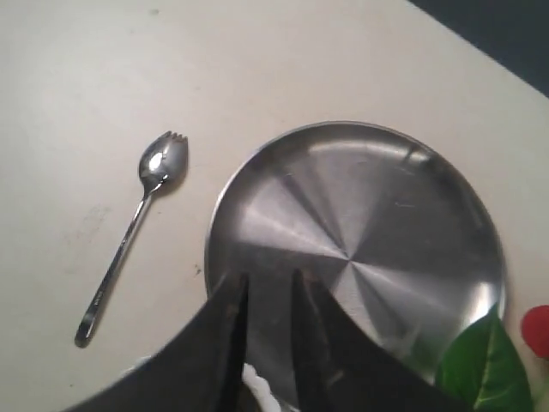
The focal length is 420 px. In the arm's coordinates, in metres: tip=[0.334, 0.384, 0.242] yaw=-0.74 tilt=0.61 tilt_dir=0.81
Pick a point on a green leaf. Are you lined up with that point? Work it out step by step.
Green leaf: pixel (485, 365)
Spot straight below the gripper: (261, 298)
Error right in the picture ≈ 0.159 m
Error up in the picture ≈ -0.043 m
Picture right, in the arm's axes = (cos(yaw), sin(yaw)) = (cos(-0.74), sin(-0.74)) = (0.738, -0.674)
Picture up, in the arm's axes = (-sin(yaw), cos(yaw)) = (0.674, 0.738)
Move = error right × picture right + error up × picture up = 0.159 × (0.738, -0.674) + (-0.043) × (0.674, 0.738) = (0.088, -0.139) m
New position = tip + move = (0.334, 0.384) + (0.088, -0.139) = (0.422, 0.245) m
Length of the move = √(0.088² + (-0.139)²) = 0.165 m
Lined up (within 0.02 m)? 0.165 ≥ 0.02, so no
